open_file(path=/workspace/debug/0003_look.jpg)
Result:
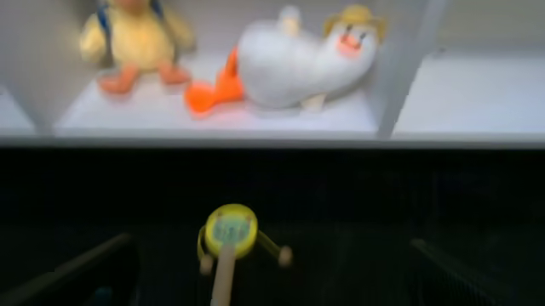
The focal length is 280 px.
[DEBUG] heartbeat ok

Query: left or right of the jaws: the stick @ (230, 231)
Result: left
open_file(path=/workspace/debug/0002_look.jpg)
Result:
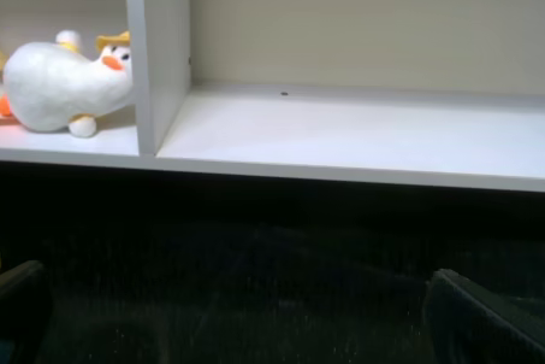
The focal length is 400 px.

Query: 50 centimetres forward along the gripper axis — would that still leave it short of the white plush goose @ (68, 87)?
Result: nope
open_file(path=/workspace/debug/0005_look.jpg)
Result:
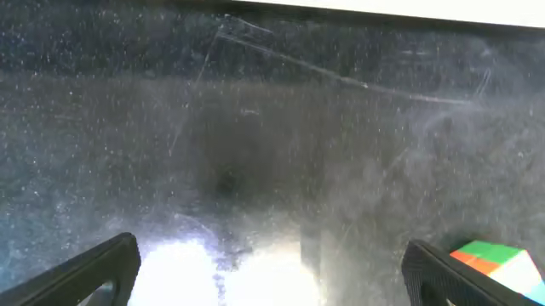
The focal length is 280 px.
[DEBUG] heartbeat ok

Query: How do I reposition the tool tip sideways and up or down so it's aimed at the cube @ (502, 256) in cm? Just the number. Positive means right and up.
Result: +18.8, -10.7
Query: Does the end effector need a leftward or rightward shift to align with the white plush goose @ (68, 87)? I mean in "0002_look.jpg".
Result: left
